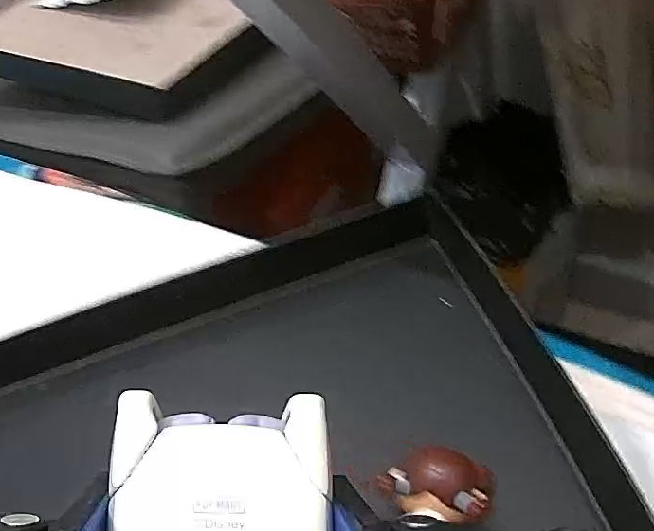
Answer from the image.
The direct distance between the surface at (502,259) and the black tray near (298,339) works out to 41.9 centimeters.
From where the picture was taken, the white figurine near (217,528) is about 11.0 centimeters away.
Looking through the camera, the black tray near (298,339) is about 34.9 centimeters away.
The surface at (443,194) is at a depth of 71.6 centimeters.
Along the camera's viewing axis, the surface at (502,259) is 71.6 centimeters out.
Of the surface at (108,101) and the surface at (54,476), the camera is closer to the surface at (54,476).
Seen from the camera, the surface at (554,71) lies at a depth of 58.9 centimeters.
